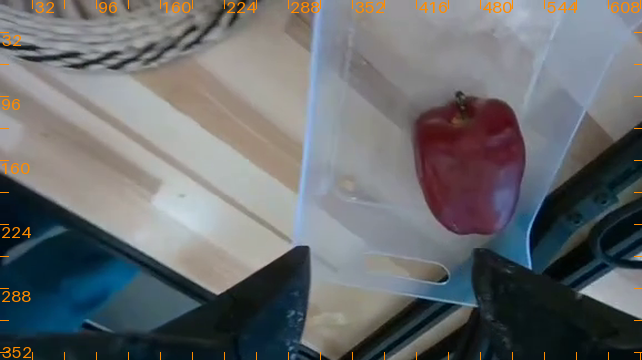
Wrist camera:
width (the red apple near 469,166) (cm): 6.4
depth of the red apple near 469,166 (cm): 20.4
